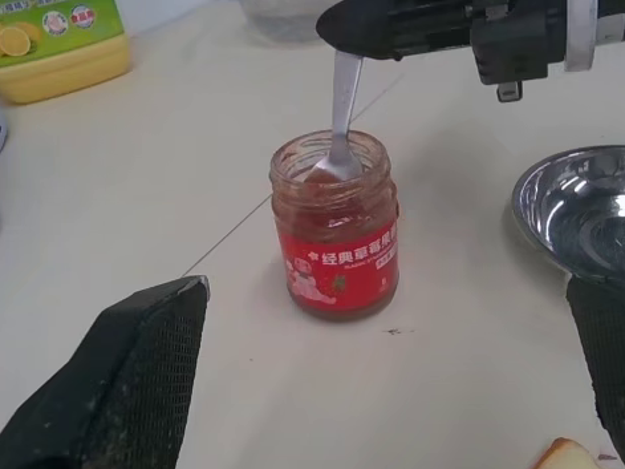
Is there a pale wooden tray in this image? Nope
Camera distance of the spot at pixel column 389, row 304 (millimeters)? Approximately 268 millimetres.
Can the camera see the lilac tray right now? Nope
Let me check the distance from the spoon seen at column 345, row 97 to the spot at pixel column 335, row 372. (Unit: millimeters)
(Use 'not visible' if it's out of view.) Roughly 125 millimetres in a straight line.
